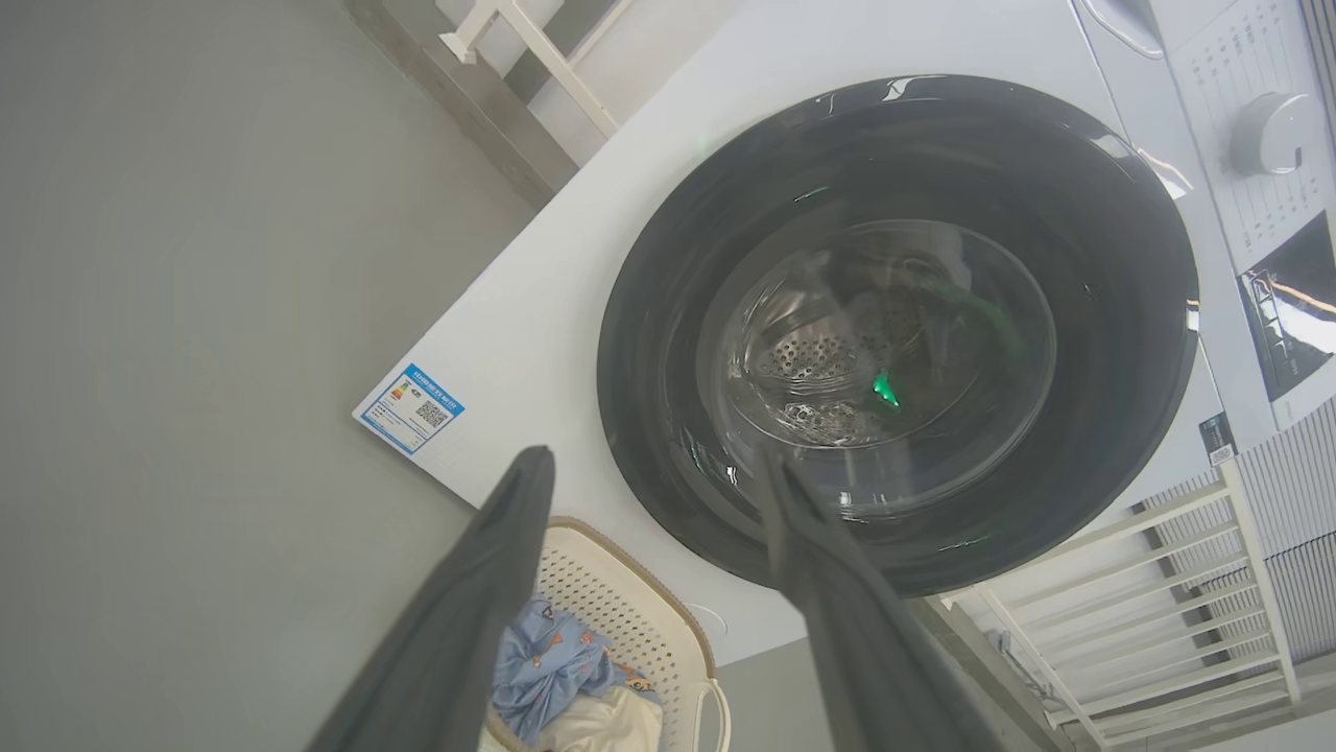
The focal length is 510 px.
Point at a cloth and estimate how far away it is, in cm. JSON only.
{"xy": [614, 722], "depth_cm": 52.8}
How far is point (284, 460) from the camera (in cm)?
48.7
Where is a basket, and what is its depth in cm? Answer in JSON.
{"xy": [596, 583], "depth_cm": 60.2}
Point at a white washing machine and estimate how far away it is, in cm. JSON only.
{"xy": [888, 262], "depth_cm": 42.9}
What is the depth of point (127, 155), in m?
0.515
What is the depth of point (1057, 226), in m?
0.360
